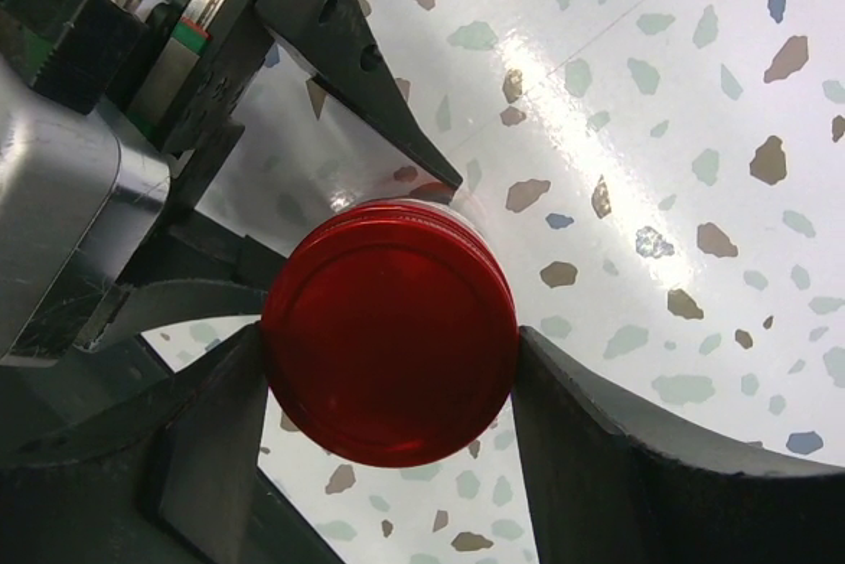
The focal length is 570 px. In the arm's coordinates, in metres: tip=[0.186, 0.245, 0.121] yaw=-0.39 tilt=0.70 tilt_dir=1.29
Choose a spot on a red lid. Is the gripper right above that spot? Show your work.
Red lid: pixel (391, 328)
Where the gripper would land: (389, 339)
Gap right in the image ≈ 0.002 m
Gap up in the image ≈ 0.008 m
Image right, in the arm's axes = (cos(yaw), sin(yaw)) = (cos(-0.39), sin(-0.39)) = (0.925, -0.380)
Image up, in the arm's axes = (-sin(yaw), cos(yaw)) = (0.380, 0.925)
Move = gap right · image right + gap up · image up = 0.002 · (0.925, -0.380) + 0.008 · (0.380, 0.925) = (0.005, 0.007) m
New position = tip + move = (0.186, 0.245) + (0.005, 0.007) = (0.191, 0.252) m
Length of the move = √(0.005² + 0.007²) = 0.009 m
Lined up (within 0.02 m)? 0.009 < 0.02, so yes
